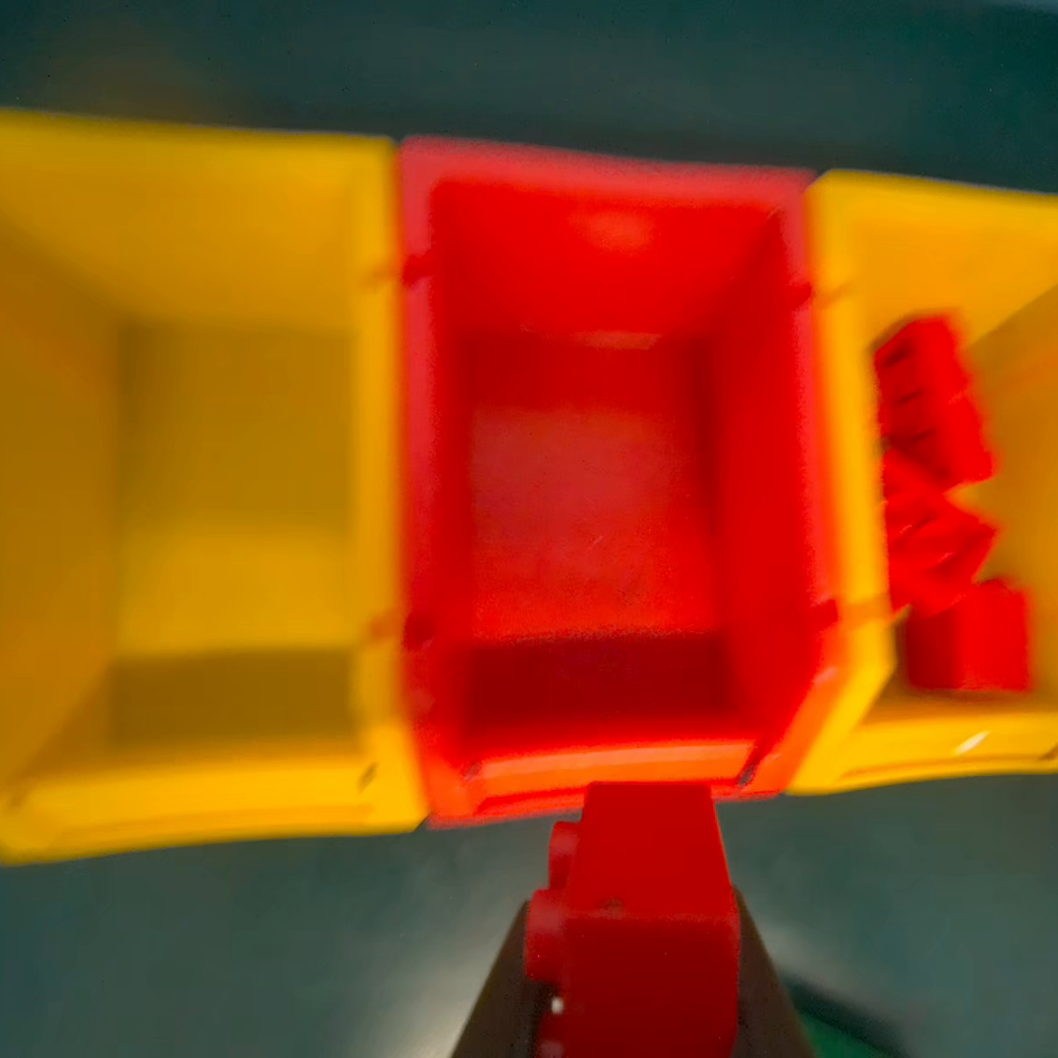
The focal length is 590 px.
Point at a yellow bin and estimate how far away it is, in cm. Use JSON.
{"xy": [111, 648], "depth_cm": 20.3}
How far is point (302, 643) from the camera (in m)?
0.214
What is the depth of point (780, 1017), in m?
0.067
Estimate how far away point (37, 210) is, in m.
0.164
